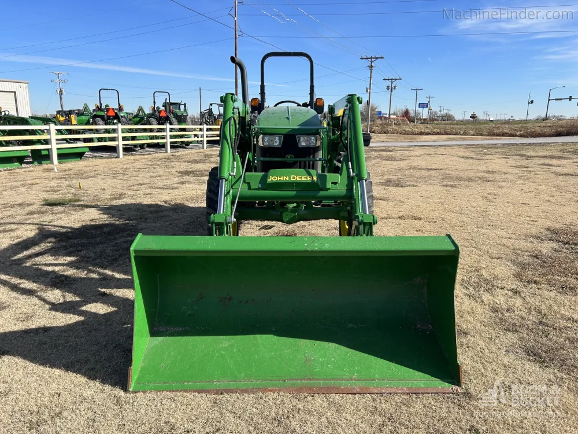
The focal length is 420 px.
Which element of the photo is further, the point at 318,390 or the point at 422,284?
the point at 422,284

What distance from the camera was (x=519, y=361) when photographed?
259 centimetres

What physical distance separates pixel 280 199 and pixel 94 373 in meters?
1.99

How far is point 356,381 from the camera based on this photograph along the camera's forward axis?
2.33 meters

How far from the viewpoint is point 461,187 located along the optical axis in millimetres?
8961

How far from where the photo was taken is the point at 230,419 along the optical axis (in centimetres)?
212

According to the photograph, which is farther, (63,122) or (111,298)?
(63,122)

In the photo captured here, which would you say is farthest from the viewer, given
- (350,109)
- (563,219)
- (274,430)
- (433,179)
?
(433,179)

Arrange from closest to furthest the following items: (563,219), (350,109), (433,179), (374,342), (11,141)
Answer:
1. (374,342)
2. (350,109)
3. (563,219)
4. (433,179)
5. (11,141)

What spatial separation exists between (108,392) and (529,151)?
20.1 metres

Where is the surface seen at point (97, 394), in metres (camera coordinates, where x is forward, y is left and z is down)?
(2.29, 1.04, 0.96)

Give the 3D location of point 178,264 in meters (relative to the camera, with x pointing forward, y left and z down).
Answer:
(2.77, 0.73, 0.31)

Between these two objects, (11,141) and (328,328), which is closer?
(328,328)

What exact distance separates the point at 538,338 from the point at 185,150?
55.3 ft

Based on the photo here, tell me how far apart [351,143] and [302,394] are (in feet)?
8.37

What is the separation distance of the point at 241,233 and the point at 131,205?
2650mm

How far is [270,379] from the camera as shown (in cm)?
234

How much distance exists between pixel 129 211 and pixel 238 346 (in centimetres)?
455

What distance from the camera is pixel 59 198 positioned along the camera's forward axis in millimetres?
7430

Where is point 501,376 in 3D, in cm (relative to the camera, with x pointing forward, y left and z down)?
(245, -124, 93)

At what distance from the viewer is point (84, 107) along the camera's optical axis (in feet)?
59.3

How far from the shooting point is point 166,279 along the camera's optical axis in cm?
278

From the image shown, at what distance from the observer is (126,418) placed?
2.12m
